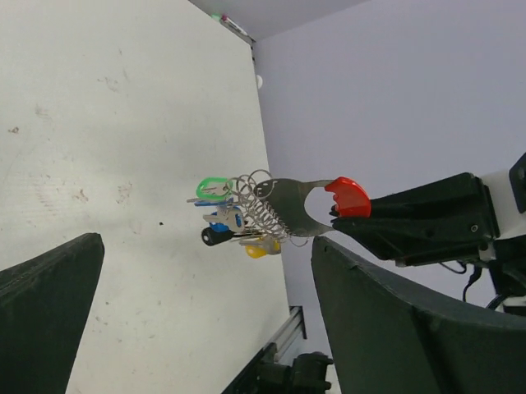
Quick check: is the green tag at [214, 190] more than 90 mm away from the fingertips on the gripper, as the crow flies?
A) Yes
B) No
A)
To open up space between the gripper and the crescent at [291, 205], which way should the gripper move sideways?
A) right
B) left
B)
